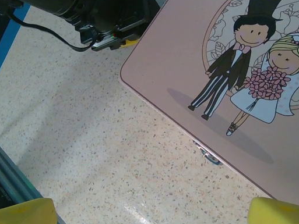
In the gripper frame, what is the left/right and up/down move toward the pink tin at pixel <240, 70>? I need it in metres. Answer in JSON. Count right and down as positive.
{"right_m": 0.072, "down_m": -0.031}
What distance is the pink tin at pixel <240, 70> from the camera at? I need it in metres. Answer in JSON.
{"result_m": 0.182}
